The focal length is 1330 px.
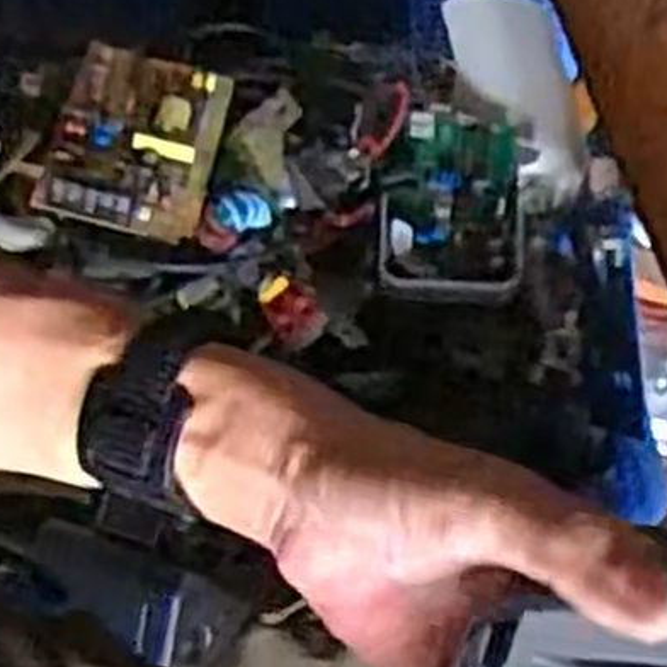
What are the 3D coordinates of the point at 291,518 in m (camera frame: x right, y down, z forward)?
(-0.012, 0.053, 0.377)

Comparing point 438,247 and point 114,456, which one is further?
point 438,247

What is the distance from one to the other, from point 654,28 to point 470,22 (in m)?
0.425

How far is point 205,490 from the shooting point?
0.403 m

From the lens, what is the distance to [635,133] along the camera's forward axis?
568 mm

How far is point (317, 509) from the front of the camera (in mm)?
361

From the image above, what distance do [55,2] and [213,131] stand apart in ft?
2.051

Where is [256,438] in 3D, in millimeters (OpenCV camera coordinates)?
(-22, 30, 380)

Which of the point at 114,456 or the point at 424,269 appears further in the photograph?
the point at 424,269

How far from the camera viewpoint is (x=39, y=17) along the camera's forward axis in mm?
1414

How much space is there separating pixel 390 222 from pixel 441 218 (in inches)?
1.35

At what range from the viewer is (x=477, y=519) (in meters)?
0.313

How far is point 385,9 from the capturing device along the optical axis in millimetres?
1369

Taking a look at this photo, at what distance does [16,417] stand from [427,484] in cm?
16.1

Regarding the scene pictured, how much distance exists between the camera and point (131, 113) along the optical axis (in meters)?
0.821

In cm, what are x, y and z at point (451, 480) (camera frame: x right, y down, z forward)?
(2.9, 3.6, 32.6)

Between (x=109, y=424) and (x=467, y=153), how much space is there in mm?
550

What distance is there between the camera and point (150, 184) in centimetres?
79.5

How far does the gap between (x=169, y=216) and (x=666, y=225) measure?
0.339 m

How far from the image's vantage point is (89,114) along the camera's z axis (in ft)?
2.662
